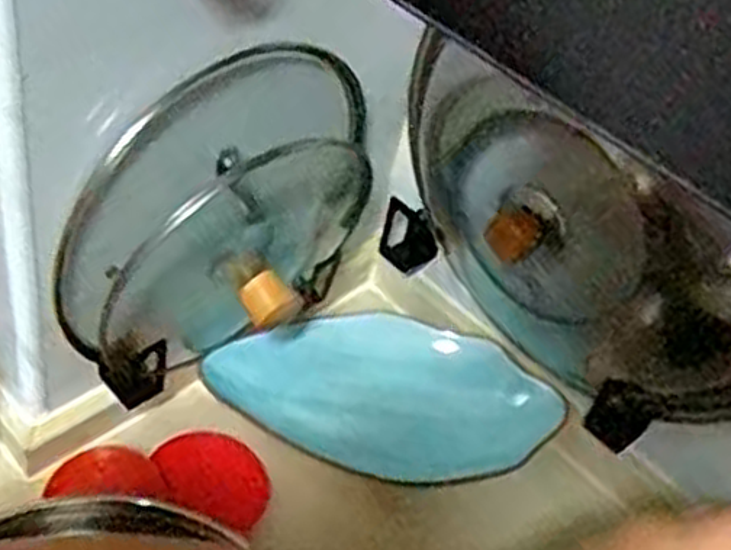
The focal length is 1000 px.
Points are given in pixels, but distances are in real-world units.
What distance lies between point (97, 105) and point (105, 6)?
63mm

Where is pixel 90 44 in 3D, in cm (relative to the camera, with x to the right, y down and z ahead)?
(-16.1, -13.6, 57.4)

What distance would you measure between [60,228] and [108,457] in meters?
0.222

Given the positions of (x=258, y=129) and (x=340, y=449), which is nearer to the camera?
(x=258, y=129)

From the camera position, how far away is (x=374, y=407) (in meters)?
0.829

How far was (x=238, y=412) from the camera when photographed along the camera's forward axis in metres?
0.806

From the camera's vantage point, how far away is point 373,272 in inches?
37.71

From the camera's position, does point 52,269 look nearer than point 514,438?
Yes

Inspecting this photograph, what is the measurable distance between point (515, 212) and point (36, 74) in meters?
0.333

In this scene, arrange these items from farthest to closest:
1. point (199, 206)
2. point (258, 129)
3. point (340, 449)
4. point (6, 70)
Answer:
point (340, 449)
point (258, 129)
point (199, 206)
point (6, 70)

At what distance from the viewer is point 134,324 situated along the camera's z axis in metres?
0.737

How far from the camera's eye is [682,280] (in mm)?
706

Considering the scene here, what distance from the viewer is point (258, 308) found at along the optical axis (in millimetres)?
740

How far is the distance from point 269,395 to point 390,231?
187 millimetres

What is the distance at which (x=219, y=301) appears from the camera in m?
0.779

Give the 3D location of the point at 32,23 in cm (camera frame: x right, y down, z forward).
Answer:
(-18.5, -14.0, 54.0)

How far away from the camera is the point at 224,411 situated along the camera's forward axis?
0.809m

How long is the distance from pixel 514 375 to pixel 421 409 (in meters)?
0.080

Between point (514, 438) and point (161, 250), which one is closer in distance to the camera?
point (161, 250)

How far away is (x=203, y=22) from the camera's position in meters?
0.613

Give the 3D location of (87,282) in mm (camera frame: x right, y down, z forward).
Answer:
(-194, 5, 683)

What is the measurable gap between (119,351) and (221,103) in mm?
213

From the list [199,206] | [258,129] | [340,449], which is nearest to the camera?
[199,206]
